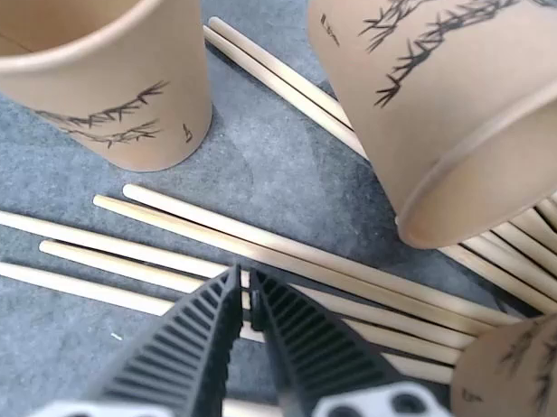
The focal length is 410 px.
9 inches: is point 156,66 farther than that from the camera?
no
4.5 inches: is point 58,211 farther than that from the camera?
yes
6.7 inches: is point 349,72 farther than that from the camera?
no
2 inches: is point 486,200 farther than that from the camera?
yes
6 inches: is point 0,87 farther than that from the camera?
no
